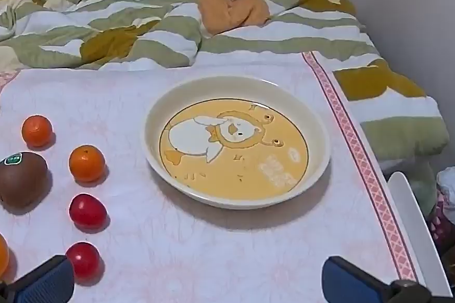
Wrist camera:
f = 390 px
<question>The red fruit @ (88, 212) would fall on which page of a book spread, left or right, if the image is printed as-is? Format: JSON</question>
<answer>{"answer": "left"}</answer>
<question>If this picture were projected onto a screen, which side would the red fruit @ (88, 212) be on for the audience in front: left or right? Format: JSON</question>
<answer>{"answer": "left"}</answer>
